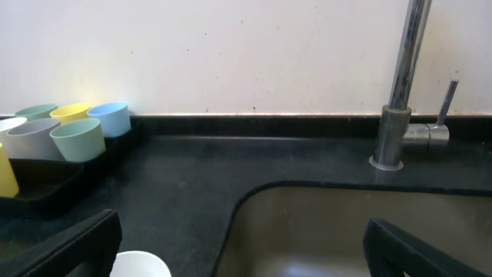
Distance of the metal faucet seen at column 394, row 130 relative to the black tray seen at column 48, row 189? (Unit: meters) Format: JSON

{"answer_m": 0.550}

